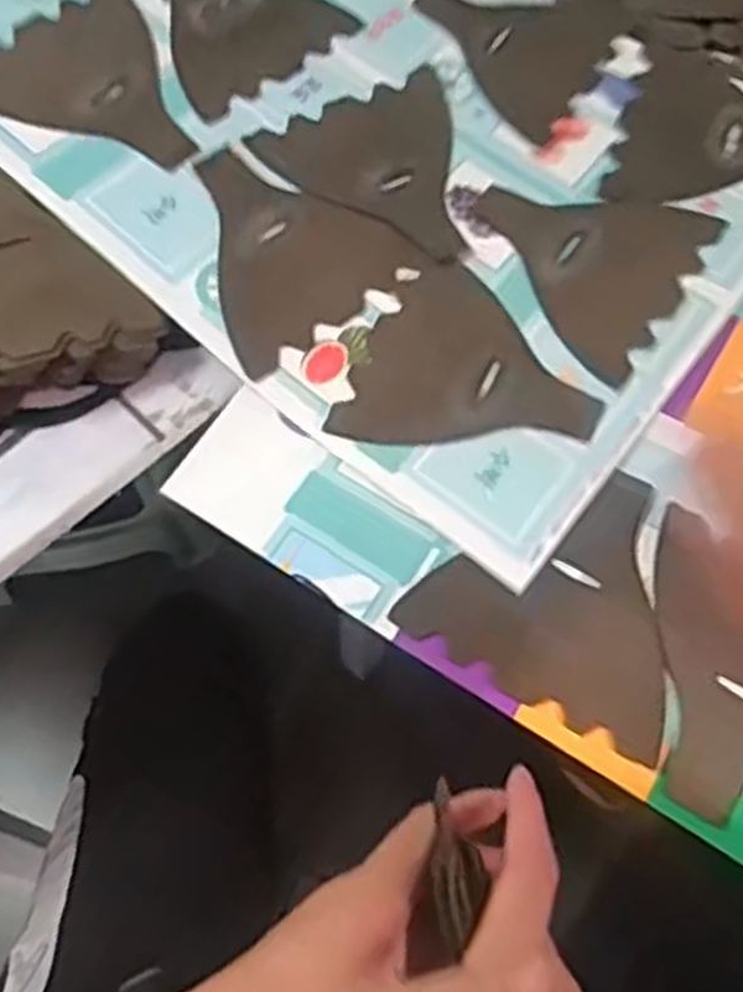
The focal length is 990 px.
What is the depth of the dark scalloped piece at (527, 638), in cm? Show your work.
Edges: (626, 474), (626, 757)
True span ≈ 15.4 cm
Span in the image = 757 − 474 = 283 px
Depth = focal length × true span ÷ span in the image = 990 × 15.4 ÷ 283 = 53.9 cm
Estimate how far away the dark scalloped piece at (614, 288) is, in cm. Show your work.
Edges: (487, 187), (670, 318)
True span ≈ 14.5 cm
Span in the image = √((670 − 487)² + (318 − 187)²) = 225 px
Depth = focal length × true span ÷ span in the image = 990 × 14.5 ÷ 225 = 63.8 cm
